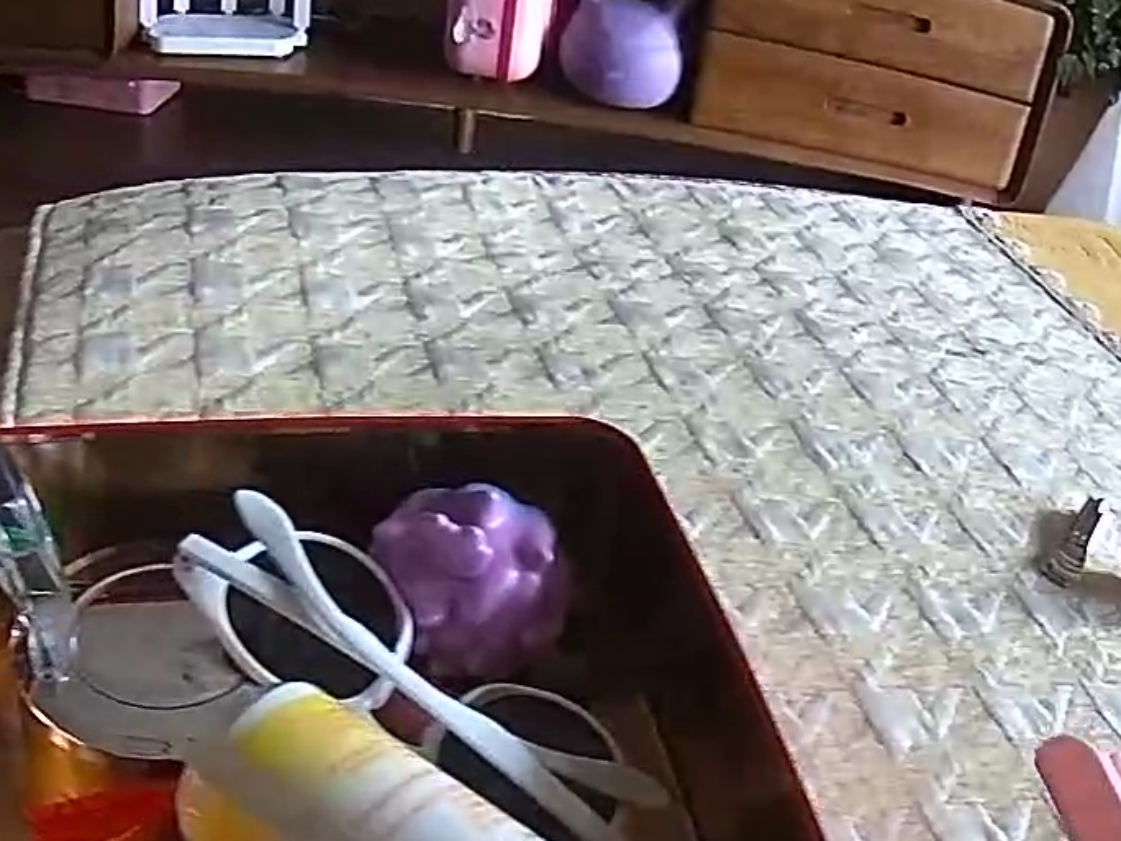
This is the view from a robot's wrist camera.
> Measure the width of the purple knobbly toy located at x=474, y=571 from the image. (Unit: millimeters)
39 mm
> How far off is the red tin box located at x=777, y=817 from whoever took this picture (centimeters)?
24.0 cm
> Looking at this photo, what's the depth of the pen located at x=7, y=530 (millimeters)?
276 mm
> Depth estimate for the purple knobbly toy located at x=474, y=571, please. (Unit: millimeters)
287 mm
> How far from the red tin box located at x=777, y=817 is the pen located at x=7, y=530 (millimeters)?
183 mm
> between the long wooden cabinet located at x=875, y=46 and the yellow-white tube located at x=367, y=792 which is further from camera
The long wooden cabinet
